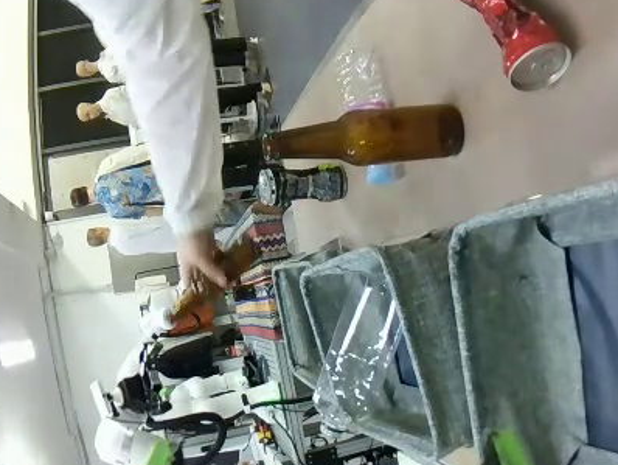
What's the depth to the red can at (510, 17) in centimeters? Just the number. 37.1
What's the z-distance of the spot at (112, 291) from the camera in centimeters? Just the number. 630.8
What distance separates the spot at (617, 318) from the camera in centimeters? Just the number. 34.6
Compute the depth of the Can basket at (499, 291) in camera coordinates. I need it in centimeters. Just the number. 41.5
What's the range from the camera to the spot at (339, 13) in centimeters? Just the number. 280.0
I need to know: is the spot at (601, 230) nearer the camera than the spot at (61, 308) is? Reply YES or NO. YES
what is distance of the spot at (491, 406) to the camera
I need it in centimeters. Just the number. 40.2
